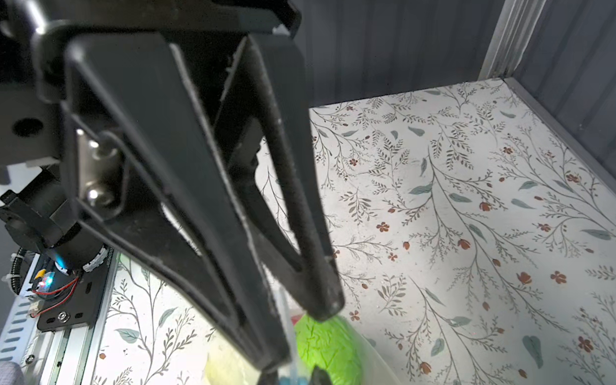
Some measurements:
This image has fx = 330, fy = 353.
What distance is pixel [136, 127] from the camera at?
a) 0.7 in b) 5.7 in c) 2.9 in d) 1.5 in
c
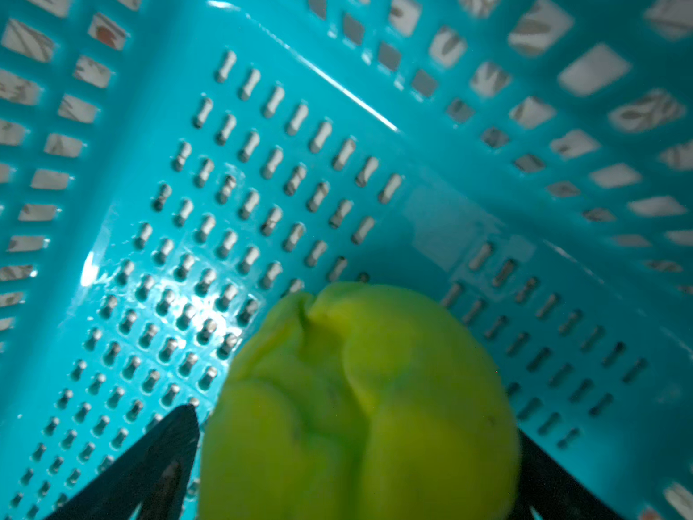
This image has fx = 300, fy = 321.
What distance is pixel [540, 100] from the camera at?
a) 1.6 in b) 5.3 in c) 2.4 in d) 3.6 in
c
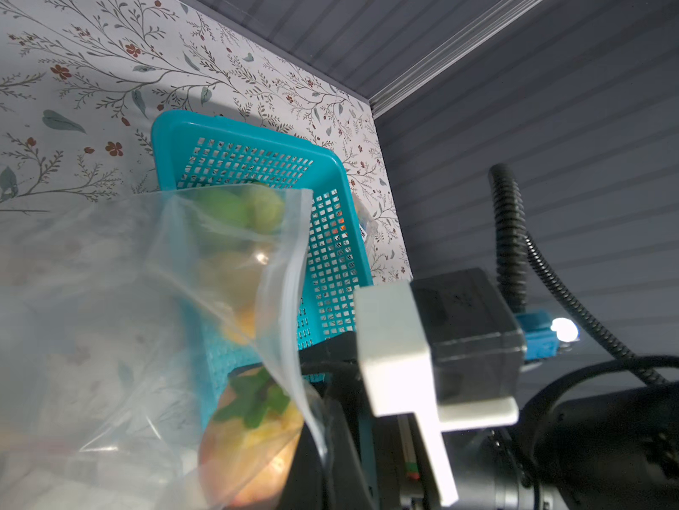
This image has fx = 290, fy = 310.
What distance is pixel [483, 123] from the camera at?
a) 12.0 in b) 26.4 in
b
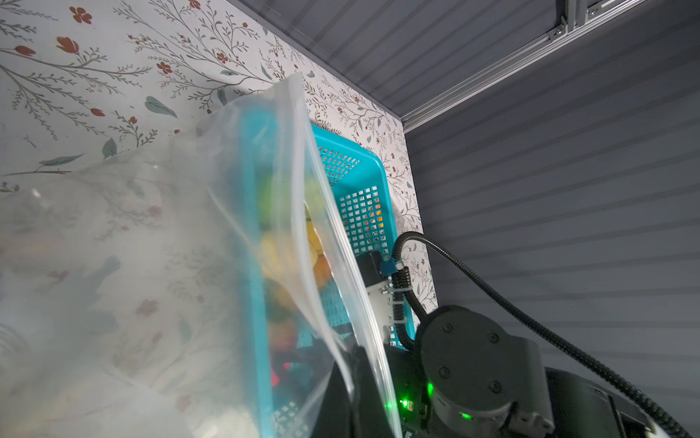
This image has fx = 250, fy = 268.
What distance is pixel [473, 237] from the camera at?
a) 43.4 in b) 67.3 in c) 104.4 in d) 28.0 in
d
